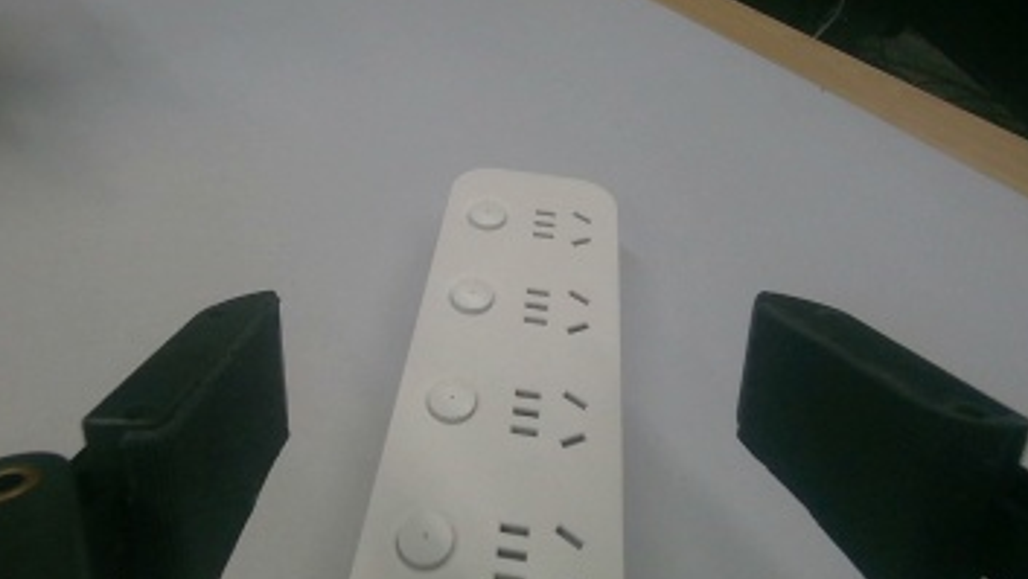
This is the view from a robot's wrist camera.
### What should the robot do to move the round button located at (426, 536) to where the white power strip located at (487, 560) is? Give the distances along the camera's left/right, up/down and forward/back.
right: 0.015 metres, down: 0.005 metres and back: 0.002 metres

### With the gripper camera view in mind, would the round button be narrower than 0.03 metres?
yes

